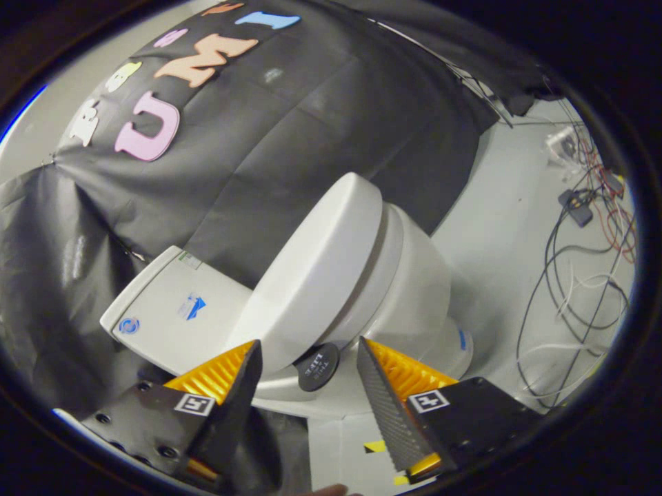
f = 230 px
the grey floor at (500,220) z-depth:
18.6 inches
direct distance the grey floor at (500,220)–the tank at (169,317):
32.8 inches
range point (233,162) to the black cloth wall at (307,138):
9.9 inches
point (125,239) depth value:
26.2 inches
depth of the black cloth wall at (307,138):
24.2 inches
